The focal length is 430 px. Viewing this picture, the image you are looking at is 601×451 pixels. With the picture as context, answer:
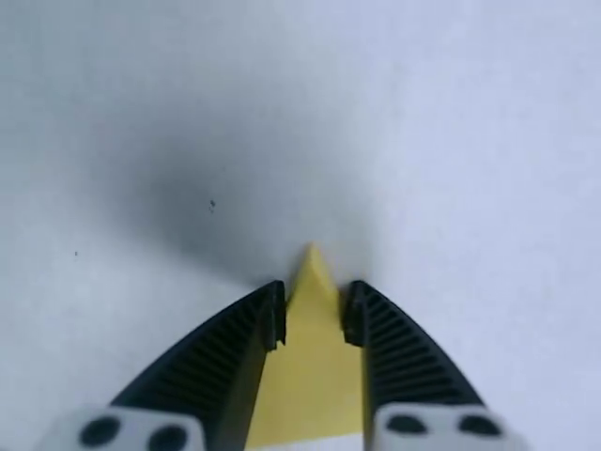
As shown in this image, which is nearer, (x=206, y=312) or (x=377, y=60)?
(x=377, y=60)

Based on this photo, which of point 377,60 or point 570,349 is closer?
point 377,60

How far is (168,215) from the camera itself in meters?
0.142

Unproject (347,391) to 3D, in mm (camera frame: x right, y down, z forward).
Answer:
(19, 62, 154)

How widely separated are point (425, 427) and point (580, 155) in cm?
10.3

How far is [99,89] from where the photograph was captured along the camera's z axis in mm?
120

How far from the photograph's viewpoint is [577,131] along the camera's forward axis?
12.9 centimetres

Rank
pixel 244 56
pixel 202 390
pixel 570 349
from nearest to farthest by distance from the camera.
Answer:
1. pixel 202 390
2. pixel 244 56
3. pixel 570 349

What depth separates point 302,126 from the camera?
0.125 metres

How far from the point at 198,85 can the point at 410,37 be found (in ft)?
0.192

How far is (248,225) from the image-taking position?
0.467ft

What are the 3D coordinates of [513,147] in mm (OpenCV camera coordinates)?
(67, -22, 132)

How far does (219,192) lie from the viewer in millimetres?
136

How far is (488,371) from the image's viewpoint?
18.1cm

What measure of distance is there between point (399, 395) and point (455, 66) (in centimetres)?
8.8

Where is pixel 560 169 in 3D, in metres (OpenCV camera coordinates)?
(0.083, -0.016, 0.135)

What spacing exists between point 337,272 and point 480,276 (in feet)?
0.171

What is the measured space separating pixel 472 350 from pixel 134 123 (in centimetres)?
15.4

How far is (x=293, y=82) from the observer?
0.118 m

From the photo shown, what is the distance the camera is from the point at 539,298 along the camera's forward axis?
15.9cm

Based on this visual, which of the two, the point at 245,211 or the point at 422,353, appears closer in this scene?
the point at 422,353

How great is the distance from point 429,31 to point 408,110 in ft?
0.071

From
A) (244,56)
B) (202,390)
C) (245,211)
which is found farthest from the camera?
(245,211)
